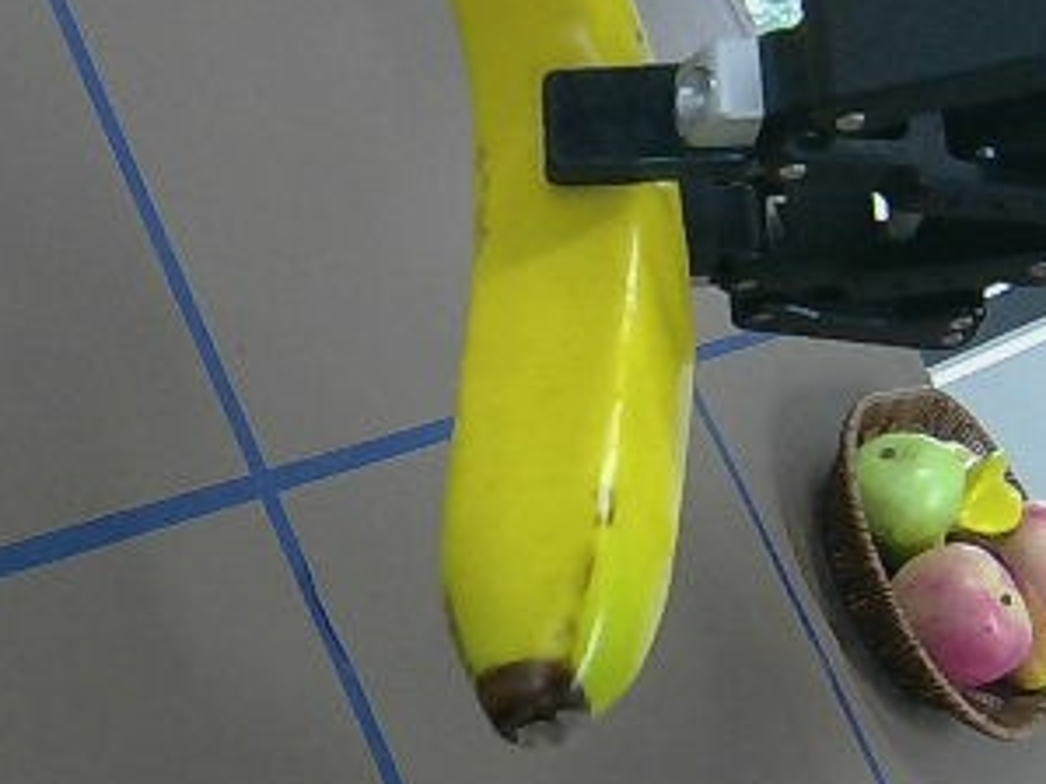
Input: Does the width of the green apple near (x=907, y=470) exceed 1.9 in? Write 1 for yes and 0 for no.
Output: 1
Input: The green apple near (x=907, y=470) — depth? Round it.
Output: 99 cm
